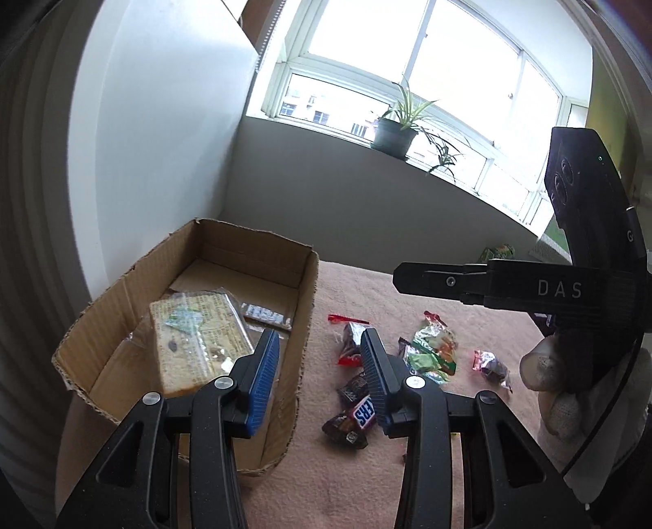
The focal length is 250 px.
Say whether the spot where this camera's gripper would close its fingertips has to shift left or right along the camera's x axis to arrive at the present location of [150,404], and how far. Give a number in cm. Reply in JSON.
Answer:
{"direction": "left", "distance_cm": 5.6}

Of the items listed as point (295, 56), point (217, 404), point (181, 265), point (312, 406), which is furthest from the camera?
point (295, 56)

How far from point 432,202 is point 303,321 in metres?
0.822

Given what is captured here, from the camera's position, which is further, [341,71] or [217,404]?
[341,71]

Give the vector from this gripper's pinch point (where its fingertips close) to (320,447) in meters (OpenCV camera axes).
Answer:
(-0.001, 0.111, 0.038)

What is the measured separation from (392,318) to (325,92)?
144.6 centimetres

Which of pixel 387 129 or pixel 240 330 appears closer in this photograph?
pixel 240 330

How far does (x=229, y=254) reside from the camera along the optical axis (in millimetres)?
319

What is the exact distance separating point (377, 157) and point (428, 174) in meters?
0.206

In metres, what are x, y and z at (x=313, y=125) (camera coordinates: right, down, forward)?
(-0.046, -0.847, 1.298)

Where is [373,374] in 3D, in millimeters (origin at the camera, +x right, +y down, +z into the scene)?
(19, 39, 86)

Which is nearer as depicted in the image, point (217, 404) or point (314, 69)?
point (217, 404)

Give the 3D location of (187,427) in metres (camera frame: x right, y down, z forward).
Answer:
(-0.044, 0.051, 0.062)

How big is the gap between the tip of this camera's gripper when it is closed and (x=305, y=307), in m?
0.114

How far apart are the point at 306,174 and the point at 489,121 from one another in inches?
66.19

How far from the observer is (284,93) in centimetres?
117.7

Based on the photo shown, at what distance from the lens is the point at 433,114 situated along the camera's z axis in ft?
4.288

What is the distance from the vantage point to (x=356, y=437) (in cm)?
17.5

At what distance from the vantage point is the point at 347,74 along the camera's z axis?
3.763ft

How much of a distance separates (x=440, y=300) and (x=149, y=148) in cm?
51.9

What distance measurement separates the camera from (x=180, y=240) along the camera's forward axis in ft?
0.871

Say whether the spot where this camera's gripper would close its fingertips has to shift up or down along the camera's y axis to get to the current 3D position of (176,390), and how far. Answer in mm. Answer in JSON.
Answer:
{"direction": "down", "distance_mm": 46}

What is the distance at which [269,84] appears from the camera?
1101 mm

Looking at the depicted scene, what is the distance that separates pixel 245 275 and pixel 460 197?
0.885 metres

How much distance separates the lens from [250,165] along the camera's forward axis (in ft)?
2.367

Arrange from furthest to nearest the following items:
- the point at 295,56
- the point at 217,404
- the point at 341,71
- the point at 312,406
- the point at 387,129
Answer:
the point at 341,71 > the point at 295,56 > the point at 387,129 > the point at 312,406 > the point at 217,404

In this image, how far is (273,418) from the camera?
168mm
